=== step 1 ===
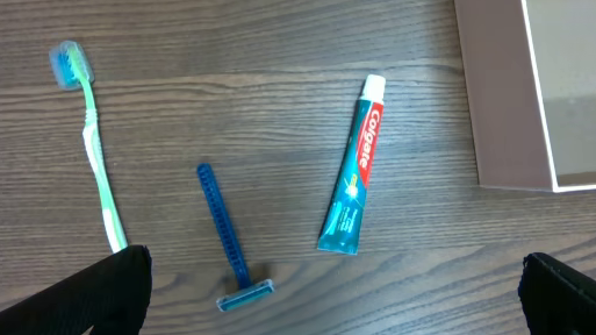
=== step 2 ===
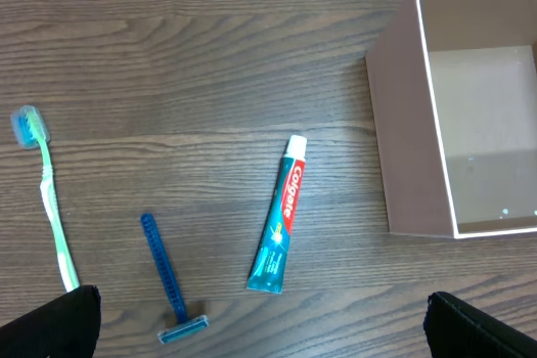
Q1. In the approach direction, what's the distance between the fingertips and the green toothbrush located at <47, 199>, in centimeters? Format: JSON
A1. {"result_cm": 19.3}

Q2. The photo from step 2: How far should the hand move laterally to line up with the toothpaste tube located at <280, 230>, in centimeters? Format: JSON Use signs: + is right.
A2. {"right_cm": 1.5}

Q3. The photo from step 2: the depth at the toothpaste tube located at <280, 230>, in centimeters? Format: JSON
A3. {"result_cm": 30.1}

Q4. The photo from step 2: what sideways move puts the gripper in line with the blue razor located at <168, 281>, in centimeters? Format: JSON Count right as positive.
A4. {"right_cm": -8.6}

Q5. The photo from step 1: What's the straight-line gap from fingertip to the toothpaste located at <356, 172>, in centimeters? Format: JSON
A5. {"result_cm": 20.6}

